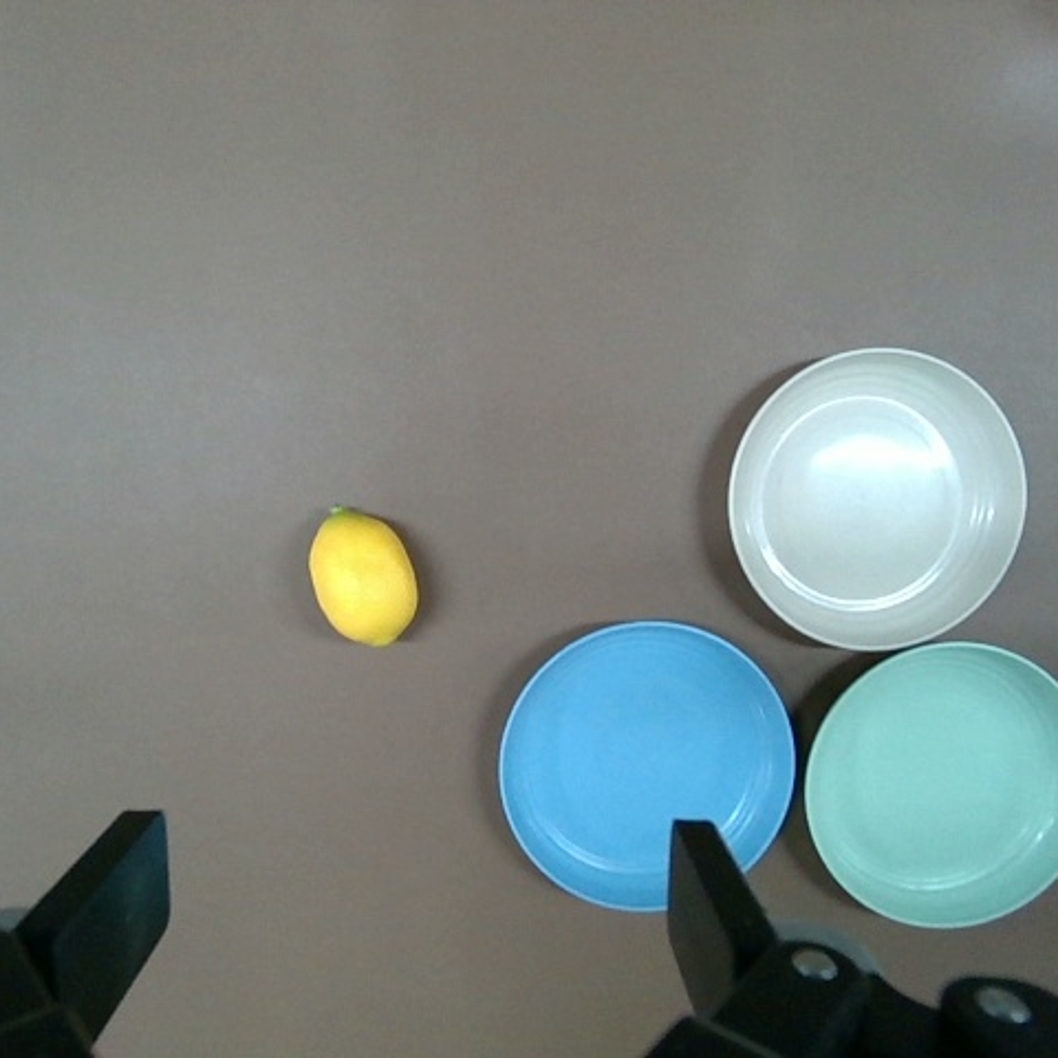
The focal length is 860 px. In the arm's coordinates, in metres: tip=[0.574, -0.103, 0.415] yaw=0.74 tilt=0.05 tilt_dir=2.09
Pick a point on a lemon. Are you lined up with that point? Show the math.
Lemon: at (362, 571)
Where the gripper would land: (454, 604)
Gap right in the image ~ -0.054 m
Gap up in the image ~ 0.029 m
Image right, in the arm's axes = (cos(yaw), sin(yaw)) = (cos(0.74), sin(0.74)) = (0.738, 0.674)
Image up, in the arm's axes = (-sin(yaw), cos(yaw)) = (-0.674, 0.738)
Move = gap right * image right + gap up * image up = -0.054 * (0.738, 0.674) + 0.029 * (-0.674, 0.738) = (-0.059, -0.015) m
Target = tip + move = (0.574, -0.103) + (-0.059, -0.015) = (0.515, -0.118) m
Distance to move = sqrt((-0.059)**2 + (-0.015)**2) = 0.061 m
Lined up (within 0.02 m)? 0.061 >= 0.02, so no
